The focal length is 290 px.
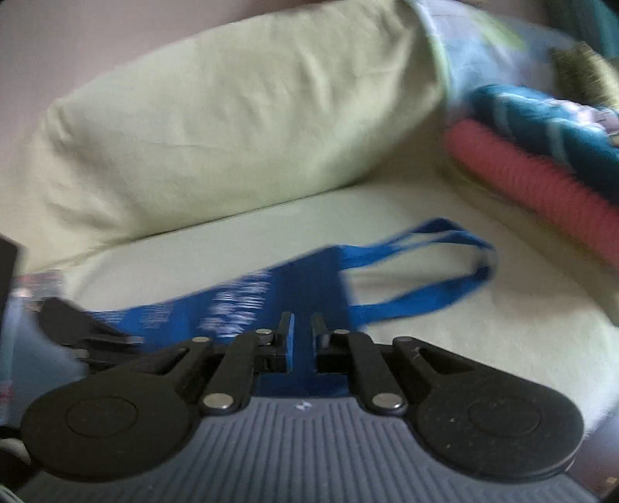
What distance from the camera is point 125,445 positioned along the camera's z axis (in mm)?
38

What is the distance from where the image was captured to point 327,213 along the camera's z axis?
1.557 feet

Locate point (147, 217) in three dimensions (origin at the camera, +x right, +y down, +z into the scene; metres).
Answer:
(-0.387, -0.092, 0.610)

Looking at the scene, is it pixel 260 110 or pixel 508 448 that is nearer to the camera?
pixel 508 448

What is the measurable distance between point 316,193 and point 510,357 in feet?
1.603

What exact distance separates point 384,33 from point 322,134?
0.268m

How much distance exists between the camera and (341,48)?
1.551 feet

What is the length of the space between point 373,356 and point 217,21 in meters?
0.970

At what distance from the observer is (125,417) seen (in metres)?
0.045

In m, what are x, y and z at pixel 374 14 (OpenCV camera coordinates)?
(0.138, -0.509, 0.437)

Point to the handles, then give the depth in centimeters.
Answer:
(444, 266), 28.1 centimeters

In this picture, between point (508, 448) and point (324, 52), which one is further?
point (324, 52)

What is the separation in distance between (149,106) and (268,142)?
0.947 ft

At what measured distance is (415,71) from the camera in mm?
475

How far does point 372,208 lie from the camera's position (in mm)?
455

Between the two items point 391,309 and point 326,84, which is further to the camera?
point 326,84

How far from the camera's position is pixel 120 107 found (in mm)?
490

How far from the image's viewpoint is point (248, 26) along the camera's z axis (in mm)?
462
